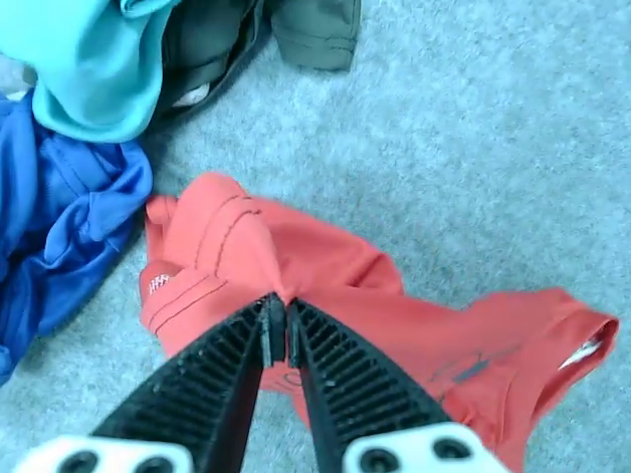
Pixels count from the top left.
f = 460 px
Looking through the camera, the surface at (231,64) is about 27.0 cm away.
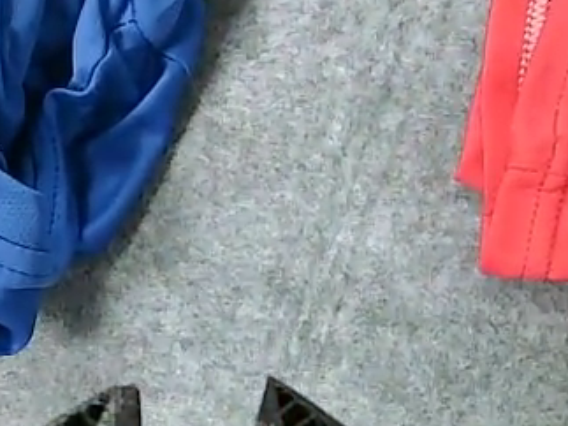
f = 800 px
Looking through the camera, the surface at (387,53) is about 26.4 cm away.
